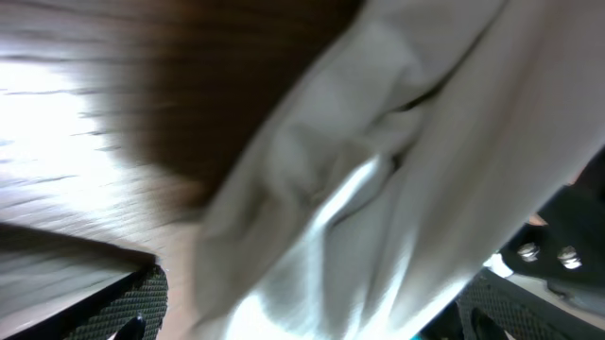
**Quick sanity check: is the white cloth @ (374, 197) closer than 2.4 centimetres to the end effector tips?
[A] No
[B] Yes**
A

